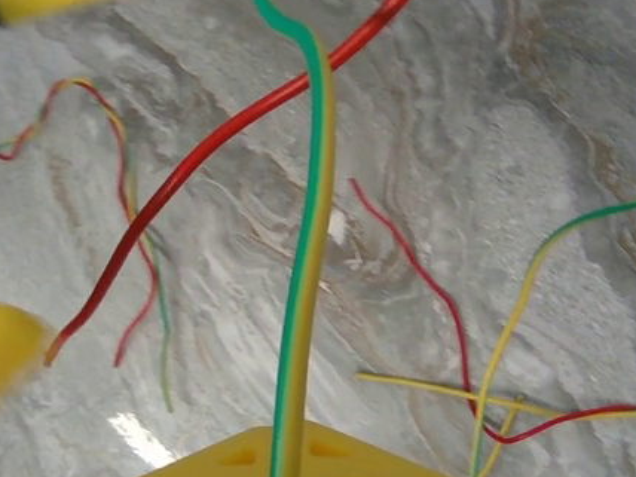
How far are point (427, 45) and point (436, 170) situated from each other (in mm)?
82

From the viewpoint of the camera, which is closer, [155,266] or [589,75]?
[589,75]

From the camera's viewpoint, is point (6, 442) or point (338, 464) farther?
point (6, 442)

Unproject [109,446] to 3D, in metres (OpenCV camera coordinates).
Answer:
(-0.133, 0.132, 0.360)

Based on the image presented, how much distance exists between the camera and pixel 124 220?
392mm

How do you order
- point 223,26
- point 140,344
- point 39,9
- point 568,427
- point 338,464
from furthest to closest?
point 223,26 > point 140,344 > point 568,427 > point 39,9 > point 338,464

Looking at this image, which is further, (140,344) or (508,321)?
(140,344)

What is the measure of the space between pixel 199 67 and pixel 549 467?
0.326 m

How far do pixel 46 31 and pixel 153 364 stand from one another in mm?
285

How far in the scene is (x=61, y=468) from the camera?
364 millimetres

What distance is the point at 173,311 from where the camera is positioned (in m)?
0.369

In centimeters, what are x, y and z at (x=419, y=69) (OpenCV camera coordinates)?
(6.2, -10.5, 36.4)

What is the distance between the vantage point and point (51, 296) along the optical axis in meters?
0.393

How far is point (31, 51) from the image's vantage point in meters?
0.448

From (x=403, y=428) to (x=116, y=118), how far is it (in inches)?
11.28

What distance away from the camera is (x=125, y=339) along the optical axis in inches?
14.64

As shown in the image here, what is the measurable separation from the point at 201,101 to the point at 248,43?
52 millimetres

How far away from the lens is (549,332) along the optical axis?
31.4 cm

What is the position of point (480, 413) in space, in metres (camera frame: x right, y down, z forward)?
(0.085, 0.092, 0.313)

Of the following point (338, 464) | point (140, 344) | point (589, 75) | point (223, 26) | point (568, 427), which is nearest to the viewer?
point (338, 464)

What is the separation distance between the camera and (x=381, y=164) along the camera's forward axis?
1.168ft

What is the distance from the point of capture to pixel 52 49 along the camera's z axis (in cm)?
44.2

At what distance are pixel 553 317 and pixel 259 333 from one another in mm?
164
